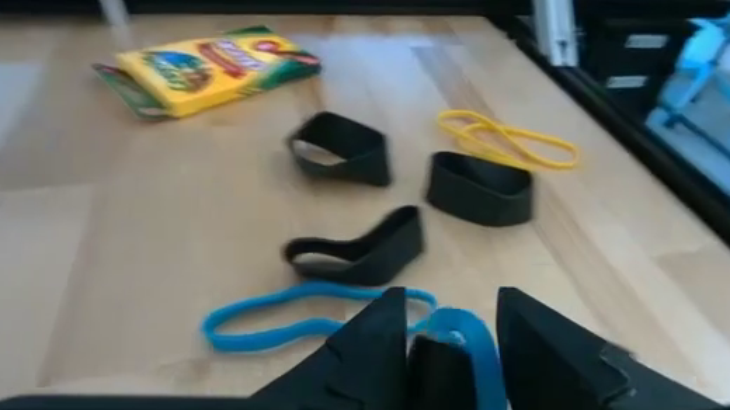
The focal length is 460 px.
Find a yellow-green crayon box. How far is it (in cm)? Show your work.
Position in the image: (177, 77)
Endpoints: (116, 91), (309, 53)
Apparent size = √((309 − 116)² + (91 − 53)²) = 197 px
Actual size ≈ 11.4 cm
Distance = focal length × actual size / apparent size = 460 × 11.4 / 197 = 26.6 cm
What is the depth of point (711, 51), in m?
1.982
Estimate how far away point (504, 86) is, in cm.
31.8
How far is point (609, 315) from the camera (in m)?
0.179
